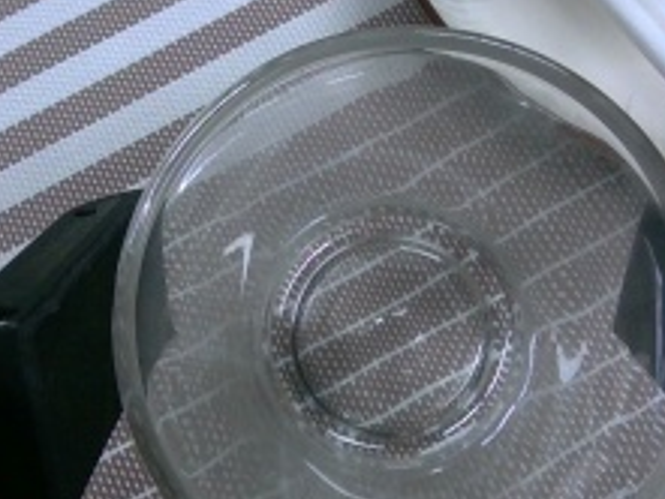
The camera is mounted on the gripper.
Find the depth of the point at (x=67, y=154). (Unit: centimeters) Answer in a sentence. It's 18.2 centimetres away.
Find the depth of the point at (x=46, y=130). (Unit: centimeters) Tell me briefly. Maybe 18.4 centimetres.
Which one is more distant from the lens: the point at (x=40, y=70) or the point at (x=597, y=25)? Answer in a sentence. The point at (x=40, y=70) is further.
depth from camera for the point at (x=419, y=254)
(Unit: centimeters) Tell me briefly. About 15.3 centimetres.
